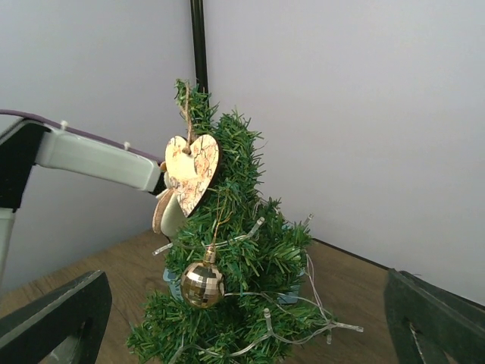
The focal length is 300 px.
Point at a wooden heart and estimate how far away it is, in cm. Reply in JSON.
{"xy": [192, 171], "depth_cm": 27.7}
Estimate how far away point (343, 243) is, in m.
0.849
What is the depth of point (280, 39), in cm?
79.8
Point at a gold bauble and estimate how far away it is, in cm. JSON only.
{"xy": [201, 280], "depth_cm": 23.1}
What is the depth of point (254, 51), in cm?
86.7
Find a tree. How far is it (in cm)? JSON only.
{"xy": [229, 327], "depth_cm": 28.2}
